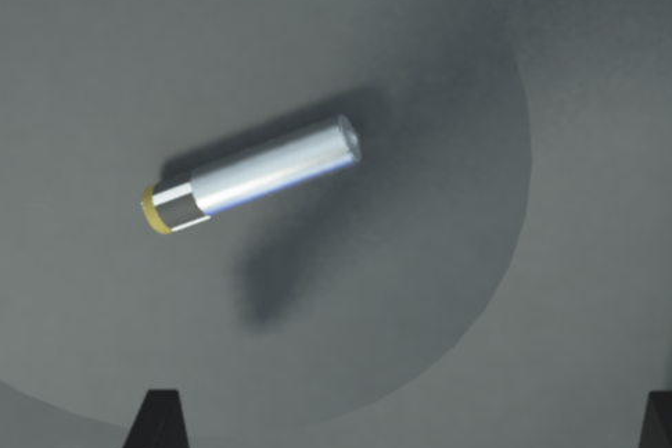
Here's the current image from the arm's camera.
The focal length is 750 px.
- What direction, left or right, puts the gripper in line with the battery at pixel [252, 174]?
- left
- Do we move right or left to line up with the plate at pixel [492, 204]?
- right
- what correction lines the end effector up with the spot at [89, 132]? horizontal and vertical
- left by 2.6 inches, up by 2.2 inches
